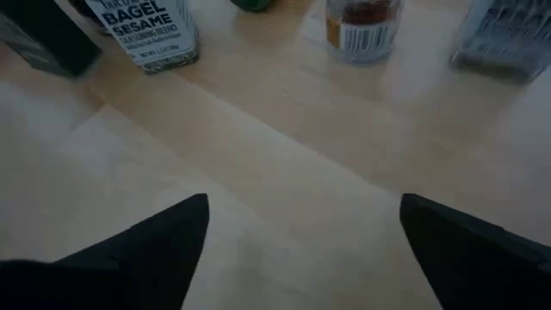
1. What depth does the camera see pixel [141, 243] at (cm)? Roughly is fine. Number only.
7
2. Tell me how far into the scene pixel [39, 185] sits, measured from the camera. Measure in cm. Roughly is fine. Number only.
17
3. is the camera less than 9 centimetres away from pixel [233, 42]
No.
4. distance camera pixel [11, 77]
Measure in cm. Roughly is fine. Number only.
22
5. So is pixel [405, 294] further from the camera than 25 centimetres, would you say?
No.
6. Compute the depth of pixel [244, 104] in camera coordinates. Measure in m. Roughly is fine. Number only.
0.17
